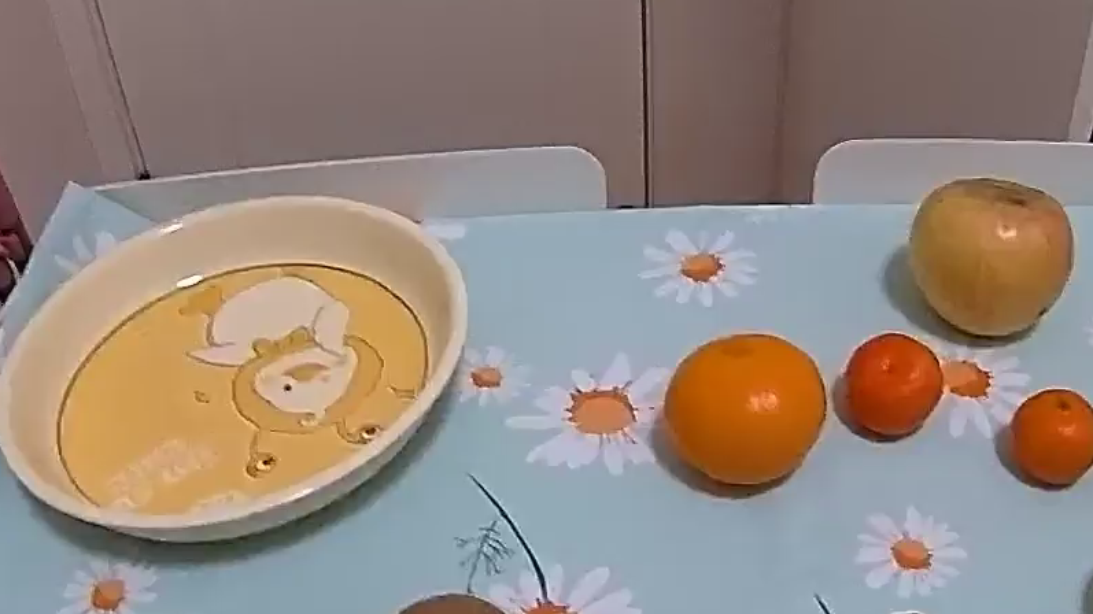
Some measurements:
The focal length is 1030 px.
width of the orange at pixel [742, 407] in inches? 2.2 inches.
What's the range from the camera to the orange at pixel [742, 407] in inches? 13.8 inches.
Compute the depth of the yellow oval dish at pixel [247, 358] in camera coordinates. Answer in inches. 17.1 inches.
